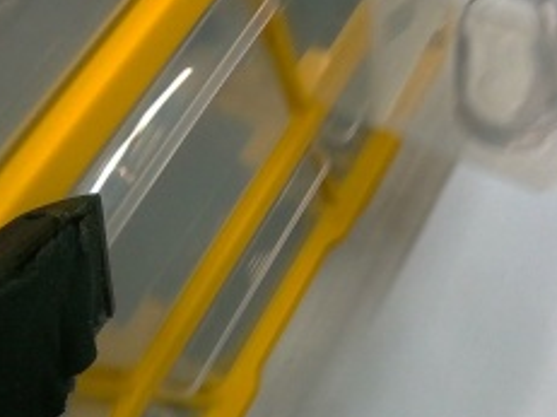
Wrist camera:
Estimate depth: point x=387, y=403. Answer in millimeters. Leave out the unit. 274
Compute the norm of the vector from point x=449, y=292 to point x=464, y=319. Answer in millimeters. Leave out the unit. 16
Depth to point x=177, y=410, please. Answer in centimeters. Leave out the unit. 23
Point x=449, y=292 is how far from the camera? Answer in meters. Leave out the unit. 0.29
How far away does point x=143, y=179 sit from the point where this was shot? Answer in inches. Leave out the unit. 5
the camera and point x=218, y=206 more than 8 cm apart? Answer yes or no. Yes
